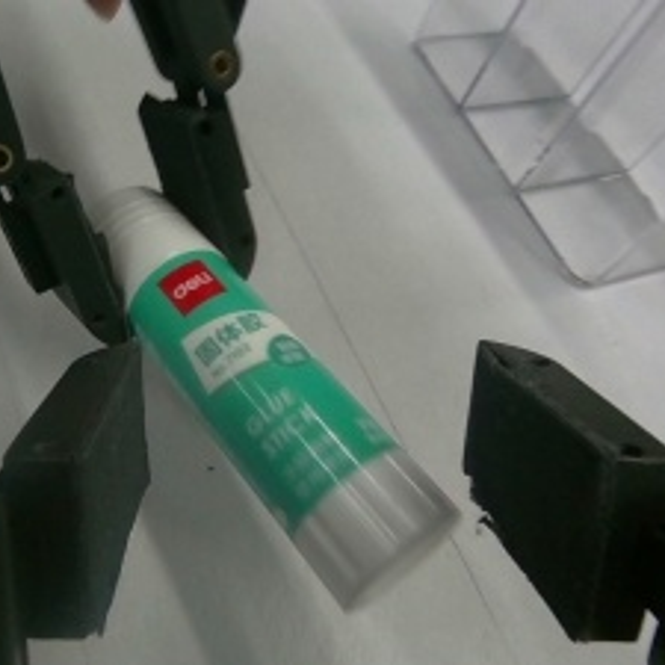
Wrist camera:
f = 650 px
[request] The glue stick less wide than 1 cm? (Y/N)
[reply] N.
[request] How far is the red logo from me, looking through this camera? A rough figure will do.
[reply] About 12 cm.
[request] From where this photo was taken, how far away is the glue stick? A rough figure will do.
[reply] About 10 cm.
